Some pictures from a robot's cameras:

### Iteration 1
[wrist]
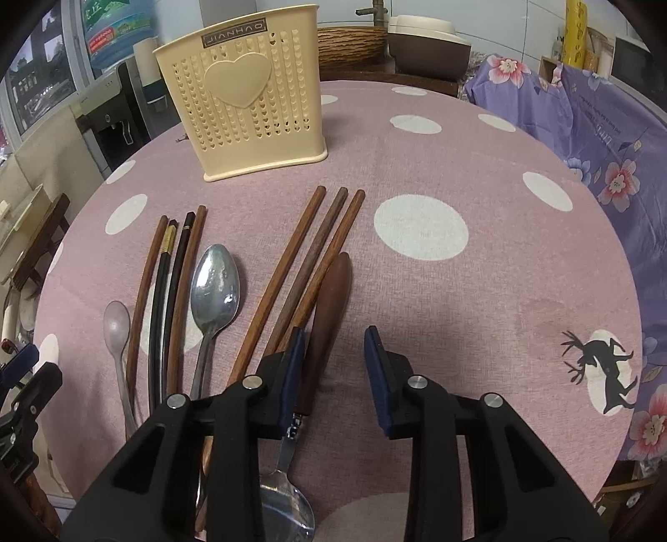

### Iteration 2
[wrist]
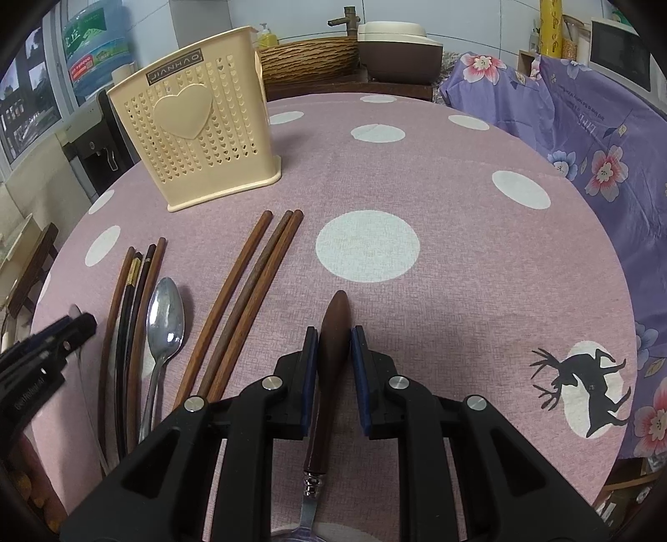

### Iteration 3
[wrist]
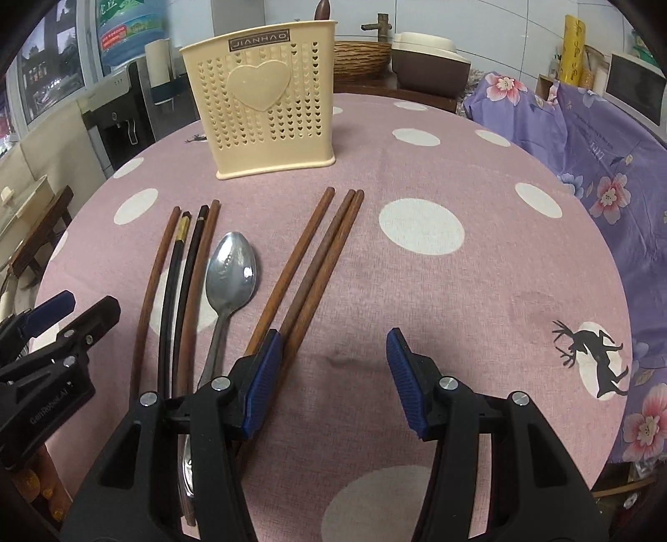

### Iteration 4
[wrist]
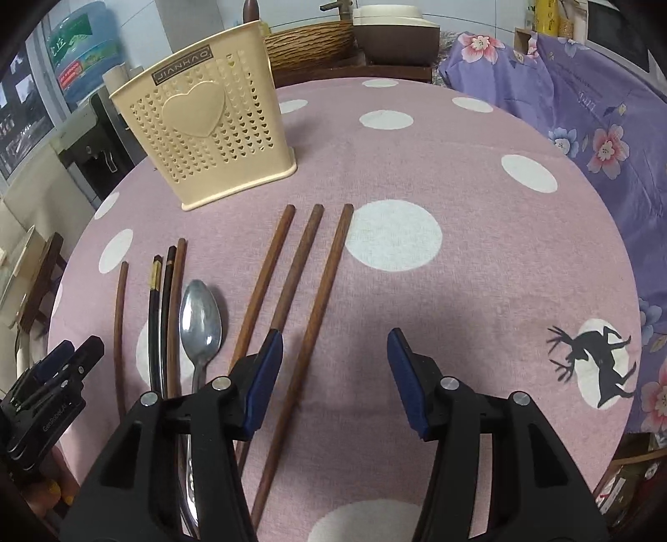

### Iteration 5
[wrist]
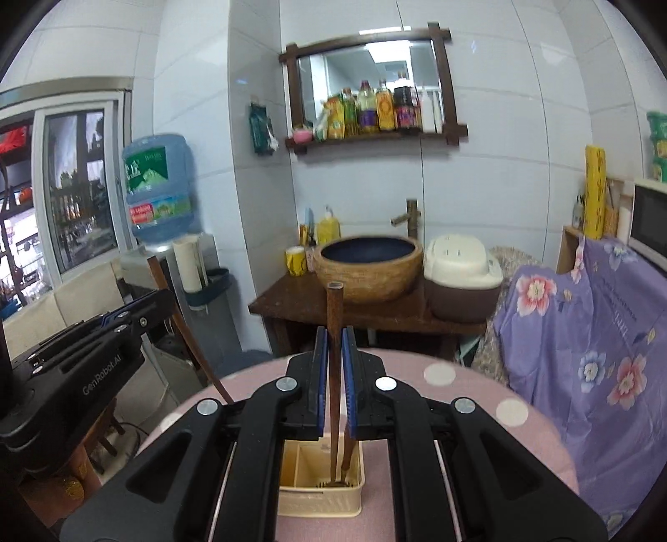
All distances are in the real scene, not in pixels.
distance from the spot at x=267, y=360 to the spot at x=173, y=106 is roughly 114.4 cm
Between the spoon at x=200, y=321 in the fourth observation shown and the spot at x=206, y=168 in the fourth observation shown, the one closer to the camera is the spoon at x=200, y=321 in the fourth observation shown.
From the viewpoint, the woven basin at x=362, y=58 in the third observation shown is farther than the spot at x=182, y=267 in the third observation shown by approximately 40.6 cm.
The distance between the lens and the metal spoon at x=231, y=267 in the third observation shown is 14.6 cm.
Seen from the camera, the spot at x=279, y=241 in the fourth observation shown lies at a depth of 18.4 cm.
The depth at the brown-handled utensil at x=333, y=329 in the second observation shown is 12.5 cm.
